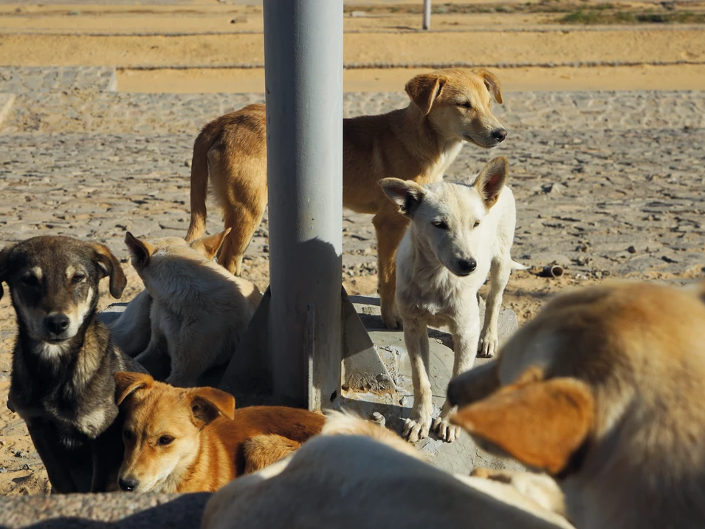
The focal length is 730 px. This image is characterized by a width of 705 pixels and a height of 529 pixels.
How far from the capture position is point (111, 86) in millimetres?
17316

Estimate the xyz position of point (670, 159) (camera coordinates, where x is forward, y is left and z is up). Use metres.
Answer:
(12.42, -5.43, 1.79)

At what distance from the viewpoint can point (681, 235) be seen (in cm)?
879

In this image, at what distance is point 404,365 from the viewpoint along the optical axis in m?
5.27

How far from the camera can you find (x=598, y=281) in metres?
7.48

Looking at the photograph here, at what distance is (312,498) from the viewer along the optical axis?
6.92 feet

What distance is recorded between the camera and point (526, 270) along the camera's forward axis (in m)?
7.80

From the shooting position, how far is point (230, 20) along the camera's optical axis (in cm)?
2803

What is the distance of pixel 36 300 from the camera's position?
368 centimetres

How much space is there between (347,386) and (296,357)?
578 mm

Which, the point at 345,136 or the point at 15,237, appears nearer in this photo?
the point at 345,136

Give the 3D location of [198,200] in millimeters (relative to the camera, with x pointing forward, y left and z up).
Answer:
(6517, 1381, 574)

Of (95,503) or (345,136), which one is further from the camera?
(345,136)

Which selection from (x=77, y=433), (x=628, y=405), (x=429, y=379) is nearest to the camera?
(x=628, y=405)

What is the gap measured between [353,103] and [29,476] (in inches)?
524

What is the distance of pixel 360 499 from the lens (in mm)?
2047

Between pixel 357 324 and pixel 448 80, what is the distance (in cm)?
266

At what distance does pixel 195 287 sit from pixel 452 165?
7762 millimetres

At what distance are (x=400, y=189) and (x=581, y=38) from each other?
23.8m

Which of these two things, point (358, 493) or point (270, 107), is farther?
point (270, 107)

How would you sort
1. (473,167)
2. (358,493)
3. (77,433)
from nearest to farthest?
(358,493), (77,433), (473,167)

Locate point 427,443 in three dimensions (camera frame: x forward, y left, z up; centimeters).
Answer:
(455, -47, -112)

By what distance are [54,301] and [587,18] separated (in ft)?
97.4
